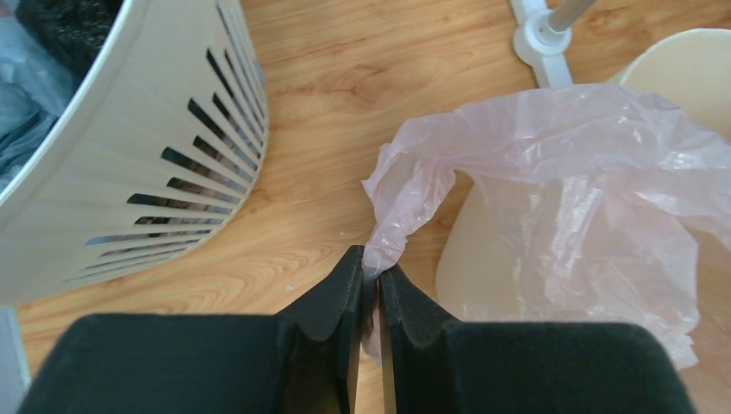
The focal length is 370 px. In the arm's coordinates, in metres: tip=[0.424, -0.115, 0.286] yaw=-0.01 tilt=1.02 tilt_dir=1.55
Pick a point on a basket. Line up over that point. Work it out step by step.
Basket: at (135, 180)
Where the gripper would land: (366, 263)
Error right in the picture: about -0.109 m
Error up in the picture: about 0.033 m
Picture right, in the arm's axes = (cos(yaw), sin(yaw)) = (cos(-0.01), sin(-0.01)) = (1.000, -0.010)
Picture up, in the arm's axes = (-sin(yaw), cos(yaw)) = (0.010, 1.000)
Move = error right * picture right + error up * picture up = -0.109 * (1.000, -0.010) + 0.033 * (0.010, 1.000) = (-0.109, 0.034) m
Target = tip + move = (0.424, -0.115) + (-0.109, 0.034) = (0.315, -0.081) m
Length of the move = sqrt((-0.109)^2 + 0.034^2) = 0.114 m
Lined up to begin with (within 0.02 m)? 0.114 >= 0.02, so no
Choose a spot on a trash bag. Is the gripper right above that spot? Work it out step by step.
Trash bag: at (595, 144)
Where the gripper would land: (366, 263)
Error right in the picture: about 0.087 m
Error up in the picture: about 0.045 m
Picture right, in the arm's axes = (cos(yaw), sin(yaw)) = (cos(-0.01), sin(-0.01)) = (1.000, -0.010)
Picture up, in the arm's axes = (-sin(yaw), cos(yaw)) = (0.010, 1.000)
Move = error right * picture right + error up * picture up = 0.087 * (1.000, -0.010) + 0.045 * (0.010, 1.000) = (0.087, 0.044) m
Target = tip + move = (0.424, -0.115) + (0.087, 0.044) = (0.511, -0.071) m
Length of the move = sqrt(0.087^2 + 0.044^2) = 0.097 m
Lined up (within 0.02 m)? 0.097 >= 0.02, so no
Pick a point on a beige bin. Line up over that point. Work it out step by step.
Beige bin: at (681, 69)
Where the gripper would land: (366, 263)
Error right in the picture: about 0.150 m
Error up in the picture: about 0.095 m
Picture right, in the arm's axes = (cos(yaw), sin(yaw)) = (cos(-0.01), sin(-0.01)) = (1.000, -0.010)
Picture up, in the arm's axes = (-sin(yaw), cos(yaw)) = (0.010, 1.000)
Move = error right * picture right + error up * picture up = 0.150 * (1.000, -0.010) + 0.095 * (0.010, 1.000) = (0.151, 0.093) m
Target = tip + move = (0.424, -0.115) + (0.151, 0.093) = (0.575, -0.022) m
Length of the move = sqrt(0.151^2 + 0.093^2) = 0.177 m
Lined up to begin with (within 0.02 m)? 0.177 >= 0.02, so no
